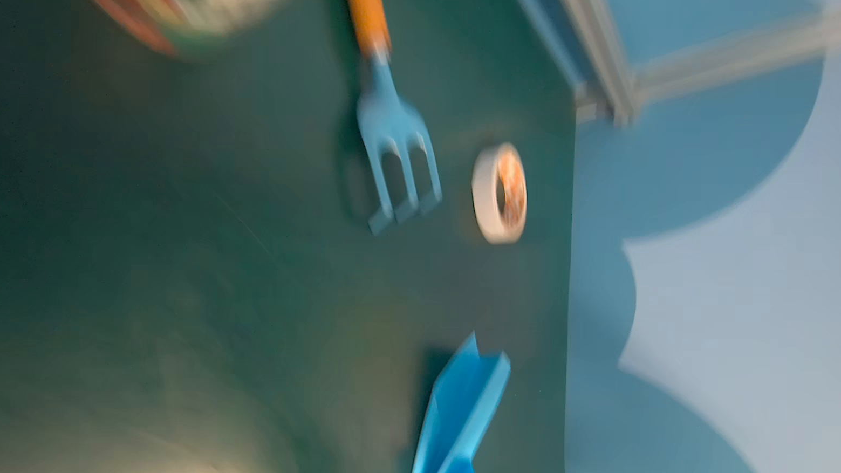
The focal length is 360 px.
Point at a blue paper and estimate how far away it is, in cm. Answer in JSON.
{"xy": [473, 377], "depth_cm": 35.8}
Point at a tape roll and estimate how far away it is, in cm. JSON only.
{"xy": [499, 165], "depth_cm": 40.2}
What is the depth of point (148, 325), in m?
0.172
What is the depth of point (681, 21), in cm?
51.4
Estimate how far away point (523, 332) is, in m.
0.513
